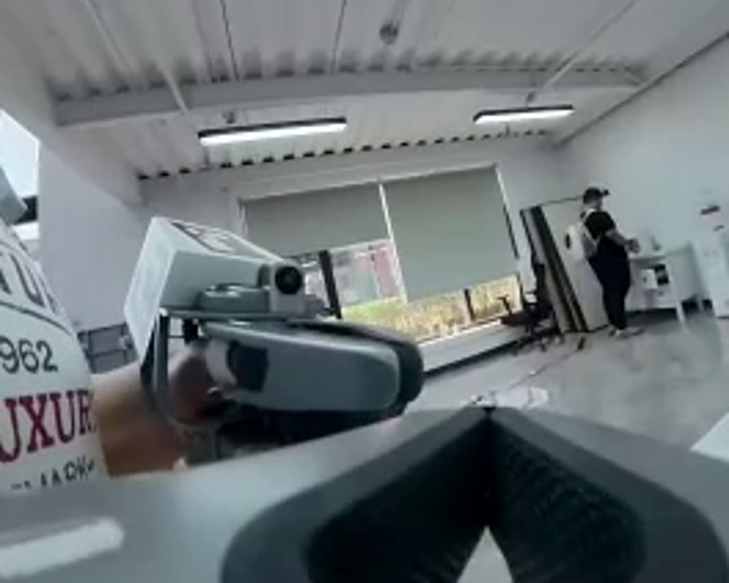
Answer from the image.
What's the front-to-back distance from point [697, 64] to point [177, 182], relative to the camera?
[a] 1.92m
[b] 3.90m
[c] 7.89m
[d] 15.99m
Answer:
[a] 1.92m
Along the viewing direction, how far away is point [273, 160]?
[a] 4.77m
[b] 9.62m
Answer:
[a] 4.77m
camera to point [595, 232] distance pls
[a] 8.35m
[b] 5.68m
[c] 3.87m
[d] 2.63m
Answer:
[c] 3.87m
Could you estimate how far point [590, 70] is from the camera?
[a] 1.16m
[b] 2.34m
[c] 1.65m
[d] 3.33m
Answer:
[d] 3.33m
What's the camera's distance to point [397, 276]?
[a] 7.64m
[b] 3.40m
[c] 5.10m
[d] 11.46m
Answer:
[c] 5.10m
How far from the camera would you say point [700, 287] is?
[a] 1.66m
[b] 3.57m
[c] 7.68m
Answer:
[b] 3.57m
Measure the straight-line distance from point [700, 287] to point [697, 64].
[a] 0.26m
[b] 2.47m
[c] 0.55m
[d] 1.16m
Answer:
[b] 2.47m
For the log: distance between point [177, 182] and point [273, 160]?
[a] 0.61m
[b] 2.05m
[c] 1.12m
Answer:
[c] 1.12m
